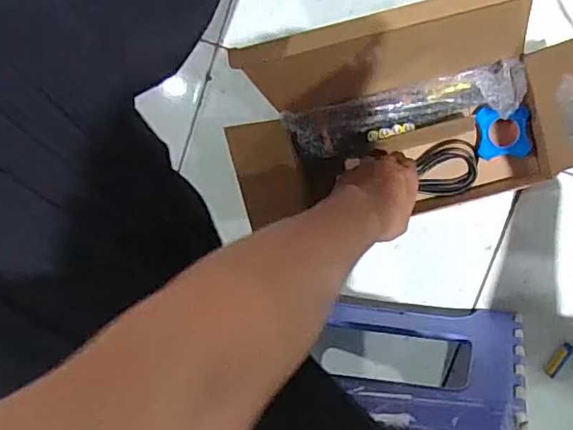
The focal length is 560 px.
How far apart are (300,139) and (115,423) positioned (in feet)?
1.529

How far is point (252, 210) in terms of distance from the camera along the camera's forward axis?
601 millimetres

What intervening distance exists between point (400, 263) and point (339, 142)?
174mm

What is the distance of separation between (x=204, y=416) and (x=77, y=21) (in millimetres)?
291

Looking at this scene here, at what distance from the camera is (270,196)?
23.89 inches

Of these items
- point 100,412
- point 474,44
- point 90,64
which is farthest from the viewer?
point 474,44

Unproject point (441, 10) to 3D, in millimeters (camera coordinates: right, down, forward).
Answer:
(132, -175, 456)

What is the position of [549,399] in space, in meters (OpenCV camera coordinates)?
(0.331, 0.233, 0.657)

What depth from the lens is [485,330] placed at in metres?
0.614

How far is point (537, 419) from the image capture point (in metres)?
0.661

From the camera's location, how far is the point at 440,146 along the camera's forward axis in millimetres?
652

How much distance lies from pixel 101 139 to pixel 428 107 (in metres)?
0.350

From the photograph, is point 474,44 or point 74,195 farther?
point 474,44

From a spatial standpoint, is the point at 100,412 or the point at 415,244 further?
the point at 415,244

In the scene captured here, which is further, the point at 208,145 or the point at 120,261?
the point at 208,145

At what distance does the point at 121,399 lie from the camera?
21.3cm

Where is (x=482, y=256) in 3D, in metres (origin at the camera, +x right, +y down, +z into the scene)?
(0.244, 0.052, 0.663)

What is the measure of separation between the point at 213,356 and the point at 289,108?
0.403 meters

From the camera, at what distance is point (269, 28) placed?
2.291ft

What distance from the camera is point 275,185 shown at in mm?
609

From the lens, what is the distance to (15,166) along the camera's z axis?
34.8cm

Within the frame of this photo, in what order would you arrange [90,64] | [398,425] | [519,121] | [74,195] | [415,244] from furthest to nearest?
[415,244] → [519,121] → [398,425] → [90,64] → [74,195]

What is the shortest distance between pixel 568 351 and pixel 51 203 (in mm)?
593
